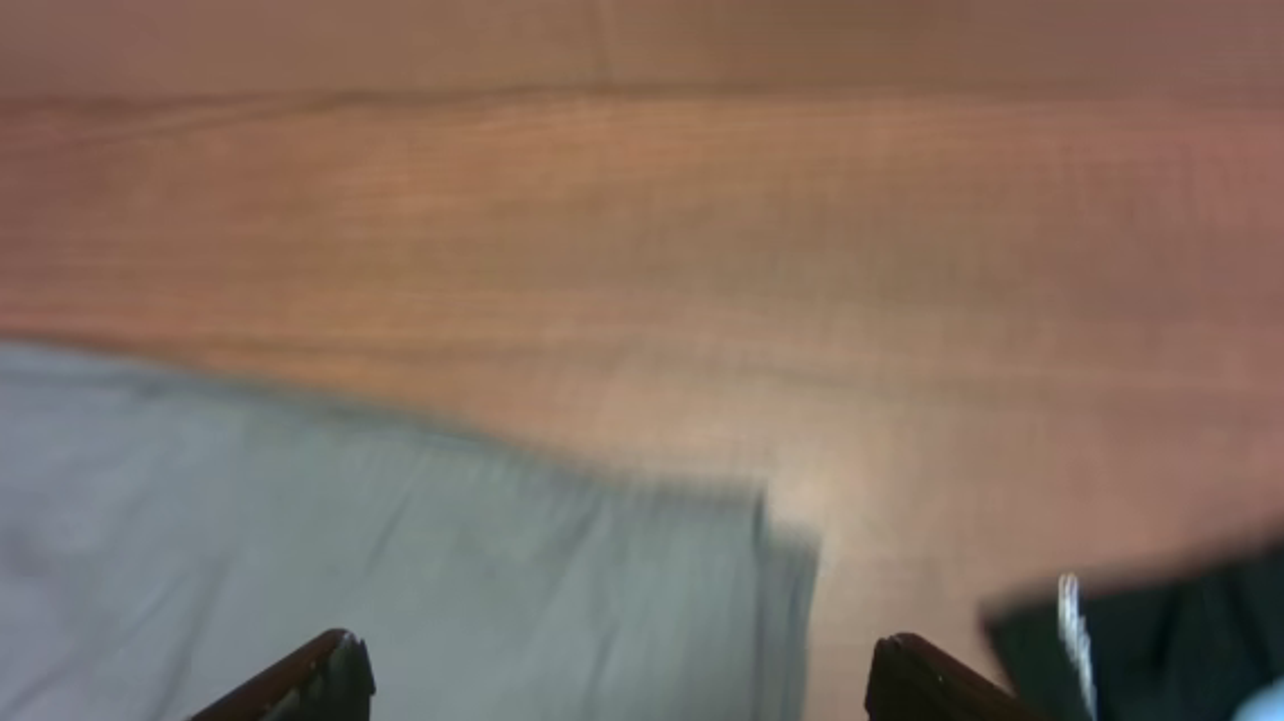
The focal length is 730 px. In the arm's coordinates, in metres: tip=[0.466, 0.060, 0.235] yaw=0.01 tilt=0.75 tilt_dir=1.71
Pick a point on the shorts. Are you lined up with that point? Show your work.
Shorts: at (357, 589)
Where the gripper would land if lowered vertically: (683, 647)
Offset right in the image ≈ -0.157 m
Offset up in the image ≈ 0.025 m
Image right, in the arm's axes = (cos(yaw), sin(yaw)) = (cos(0.01), sin(0.01)) = (1.000, 0.010)
Image up, in the arm's axes = (-sin(yaw), cos(yaw)) = (-0.010, 1.000)
Move = offset right · image right + offset up · image up = -0.157 · (1.000, 0.010) + 0.025 · (-0.010, 1.000) = (-0.157, 0.023) m
New position = tip + move = (0.466, 0.060) + (-0.157, 0.023) = (0.309, 0.083) m
Length of the move = √((-0.157)² + 0.023²) = 0.159 m
Lined up (within 0.02 m)? 0.159 ≥ 0.02, so no
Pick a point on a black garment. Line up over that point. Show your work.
Black garment: at (1188, 656)
Where the gripper would land if lowered vertically: (683, 647)
Offset right in the image ≈ 0.197 m
Offset up in the image ≈ -0.004 m
Image right, in the arm's axes = (cos(yaw), sin(yaw)) = (cos(0.01), sin(0.01)) = (1.000, 0.010)
Image up, in the arm's axes = (-sin(yaw), cos(yaw)) = (-0.010, 1.000)
Move = offset right · image right + offset up · image up = 0.197 · (1.000, 0.010) + (-0.004) · (-0.010, 1.000) = (0.197, -0.002) m
New position = tip + move = (0.466, 0.060) + (0.197, -0.002) = (0.663, 0.058) m
Length of the move = √(0.197² + (-0.002)²) = 0.197 m
Lined up already (within 0.02 m)? 0.197 ≥ 0.02, so no
